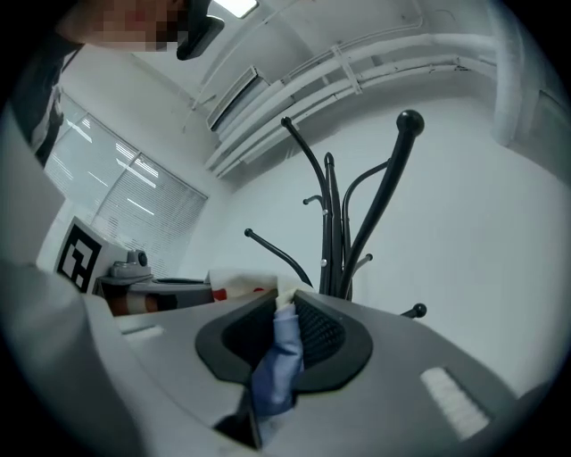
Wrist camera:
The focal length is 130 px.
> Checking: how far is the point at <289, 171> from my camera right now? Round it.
1.22 m
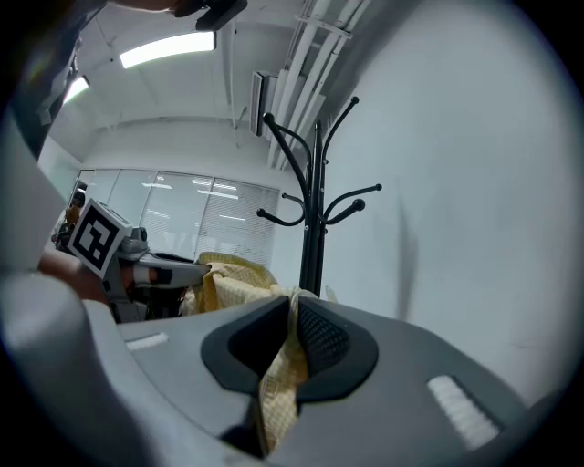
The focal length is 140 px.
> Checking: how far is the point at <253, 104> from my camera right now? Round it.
1.29 m
